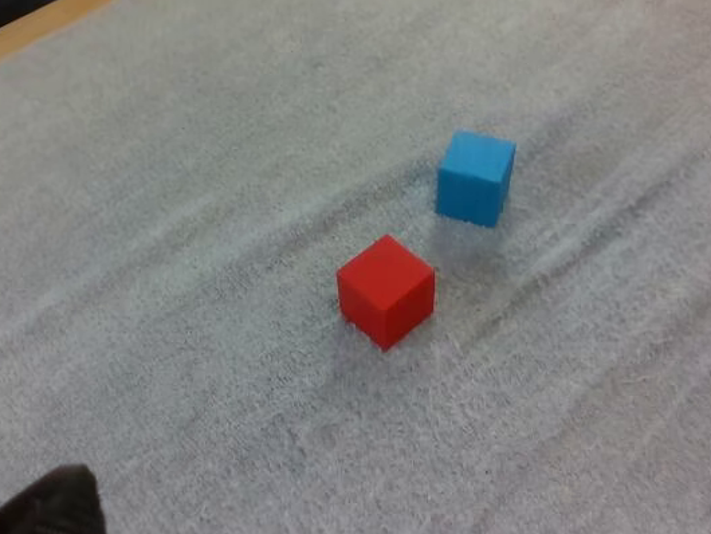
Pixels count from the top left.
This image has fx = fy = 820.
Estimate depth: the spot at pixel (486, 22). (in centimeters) about 64.4 centimeters
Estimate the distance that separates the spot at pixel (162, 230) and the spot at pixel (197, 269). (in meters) about 0.041 meters
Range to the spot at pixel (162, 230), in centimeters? about 51.0 centimeters
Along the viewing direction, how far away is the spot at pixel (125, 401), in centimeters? about 43.3 centimeters
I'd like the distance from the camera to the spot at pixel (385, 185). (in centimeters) about 53.1 centimeters
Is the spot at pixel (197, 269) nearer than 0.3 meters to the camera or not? nope
